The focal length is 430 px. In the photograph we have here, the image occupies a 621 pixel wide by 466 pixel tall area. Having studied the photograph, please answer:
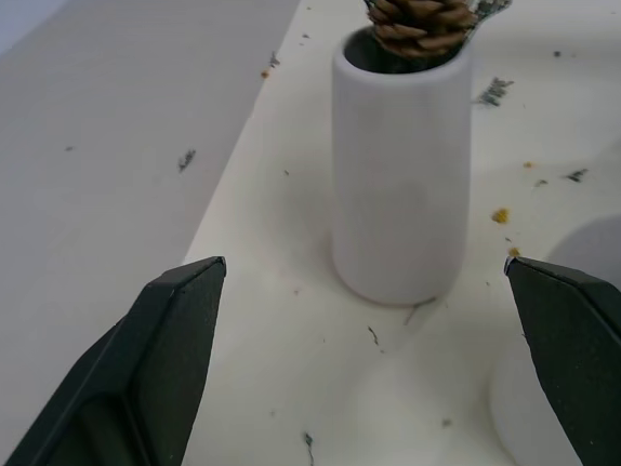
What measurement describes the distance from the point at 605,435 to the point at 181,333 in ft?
0.241

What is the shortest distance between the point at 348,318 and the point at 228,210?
0.131m

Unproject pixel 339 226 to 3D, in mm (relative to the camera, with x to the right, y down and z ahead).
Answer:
(15, -3, 226)

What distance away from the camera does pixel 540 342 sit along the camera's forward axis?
8.6cm

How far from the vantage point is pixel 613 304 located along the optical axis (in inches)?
2.75

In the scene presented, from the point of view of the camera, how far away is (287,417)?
0.214 metres

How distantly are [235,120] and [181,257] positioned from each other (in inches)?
6.40

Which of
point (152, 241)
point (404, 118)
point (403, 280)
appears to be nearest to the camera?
point (404, 118)

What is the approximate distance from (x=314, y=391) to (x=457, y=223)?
114 mm

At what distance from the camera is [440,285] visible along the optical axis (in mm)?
238

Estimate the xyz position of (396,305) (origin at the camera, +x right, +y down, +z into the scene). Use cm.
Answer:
(5.0, 4.3, 24.7)

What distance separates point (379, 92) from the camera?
15.9 cm

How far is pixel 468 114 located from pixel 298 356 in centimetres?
15.1

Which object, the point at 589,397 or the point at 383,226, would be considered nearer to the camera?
the point at 589,397

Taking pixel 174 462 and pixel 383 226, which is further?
pixel 383 226

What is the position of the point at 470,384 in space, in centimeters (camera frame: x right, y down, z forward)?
(8.0, 7.7, 21.0)

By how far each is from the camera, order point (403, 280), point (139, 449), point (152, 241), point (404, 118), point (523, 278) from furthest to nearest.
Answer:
point (152, 241)
point (403, 280)
point (404, 118)
point (523, 278)
point (139, 449)

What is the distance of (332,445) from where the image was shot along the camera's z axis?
0.663 ft

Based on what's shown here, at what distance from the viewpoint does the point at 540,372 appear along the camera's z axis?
0.087 meters

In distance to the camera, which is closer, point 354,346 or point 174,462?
point 174,462

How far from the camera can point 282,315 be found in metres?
0.254

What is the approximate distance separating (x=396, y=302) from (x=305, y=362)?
61mm

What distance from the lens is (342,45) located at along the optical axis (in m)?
0.174
